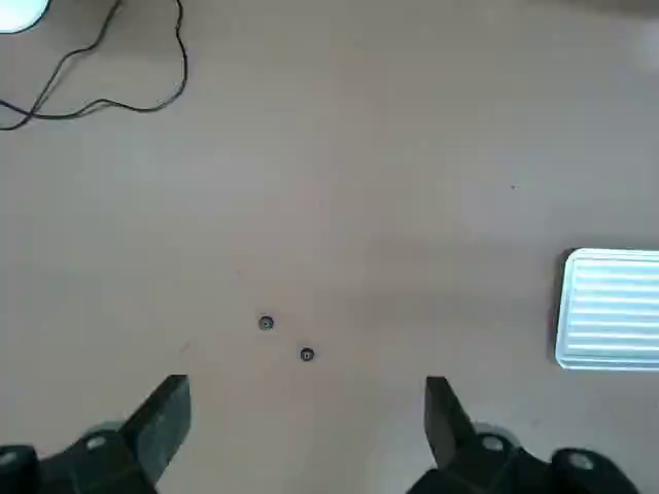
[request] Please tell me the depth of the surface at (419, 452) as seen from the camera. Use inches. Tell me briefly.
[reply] Close to 26.5 inches.
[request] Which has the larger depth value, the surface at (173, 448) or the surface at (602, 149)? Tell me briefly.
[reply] Looks like the surface at (602, 149).
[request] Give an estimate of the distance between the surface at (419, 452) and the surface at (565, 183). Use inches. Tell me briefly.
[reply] Straight line: 19.7 inches.
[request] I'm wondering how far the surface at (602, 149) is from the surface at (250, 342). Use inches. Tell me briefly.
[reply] I get 24.9 inches.
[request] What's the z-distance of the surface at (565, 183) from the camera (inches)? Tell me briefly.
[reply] 24.5 inches, roughly.
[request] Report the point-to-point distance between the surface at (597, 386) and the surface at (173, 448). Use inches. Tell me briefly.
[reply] I'd say 29.7 inches.
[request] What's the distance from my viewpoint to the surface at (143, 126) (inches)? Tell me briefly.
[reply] It's about 23.5 inches away.
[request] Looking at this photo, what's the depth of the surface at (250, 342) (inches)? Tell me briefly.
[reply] 25.2 inches, roughly.
